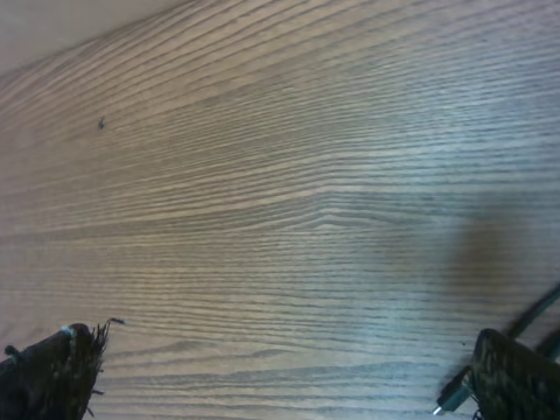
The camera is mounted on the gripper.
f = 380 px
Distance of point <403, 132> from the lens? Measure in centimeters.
21.5 centimeters
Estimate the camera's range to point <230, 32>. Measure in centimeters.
26.7 centimeters
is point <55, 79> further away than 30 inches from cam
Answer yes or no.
No
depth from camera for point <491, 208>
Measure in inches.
7.7 inches
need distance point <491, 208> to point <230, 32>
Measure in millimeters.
206 millimeters
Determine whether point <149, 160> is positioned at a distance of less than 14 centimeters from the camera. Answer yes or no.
No
